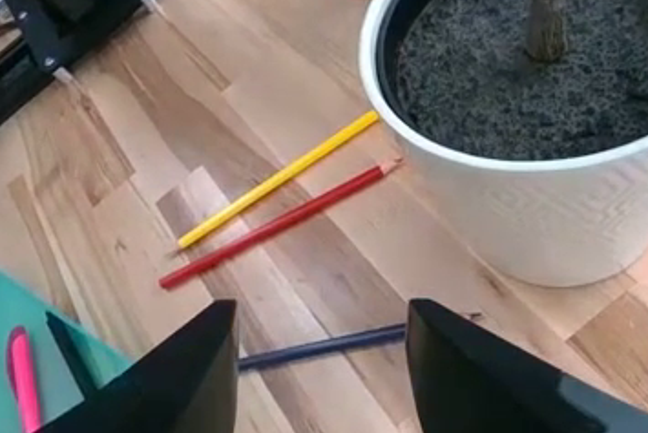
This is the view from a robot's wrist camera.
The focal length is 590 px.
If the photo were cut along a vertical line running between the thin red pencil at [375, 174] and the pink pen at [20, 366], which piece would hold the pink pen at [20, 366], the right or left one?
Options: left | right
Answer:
left
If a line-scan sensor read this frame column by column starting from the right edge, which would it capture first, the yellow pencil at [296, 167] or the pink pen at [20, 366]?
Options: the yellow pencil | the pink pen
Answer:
the yellow pencil
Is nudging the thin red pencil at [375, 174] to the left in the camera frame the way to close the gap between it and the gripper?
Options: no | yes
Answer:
yes
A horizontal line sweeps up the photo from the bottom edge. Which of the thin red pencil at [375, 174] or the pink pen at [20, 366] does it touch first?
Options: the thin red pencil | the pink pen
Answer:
the pink pen
